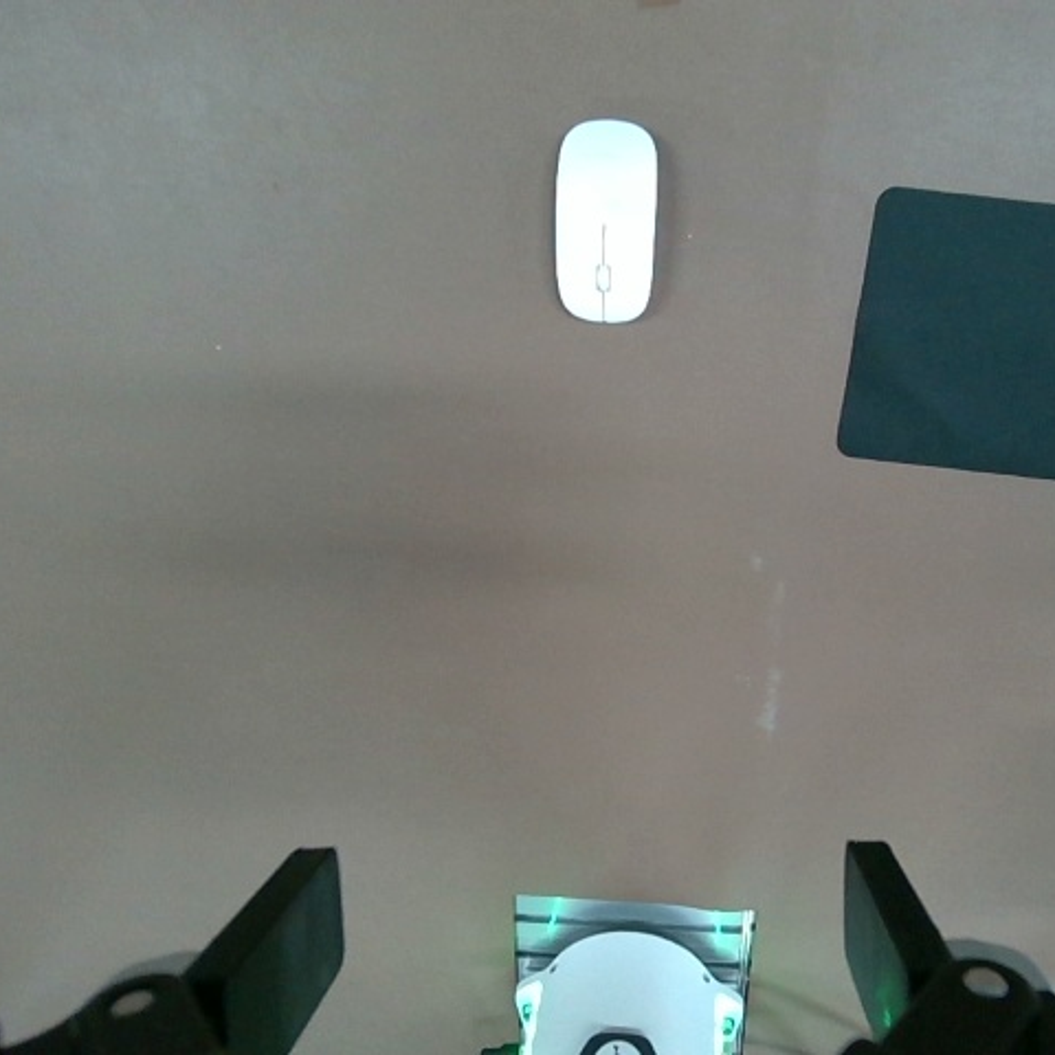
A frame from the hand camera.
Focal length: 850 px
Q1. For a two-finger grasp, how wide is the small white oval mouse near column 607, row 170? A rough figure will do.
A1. 56mm.

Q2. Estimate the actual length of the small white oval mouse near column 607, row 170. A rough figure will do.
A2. 112mm.

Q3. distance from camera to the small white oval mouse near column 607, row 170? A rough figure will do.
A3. 482mm.

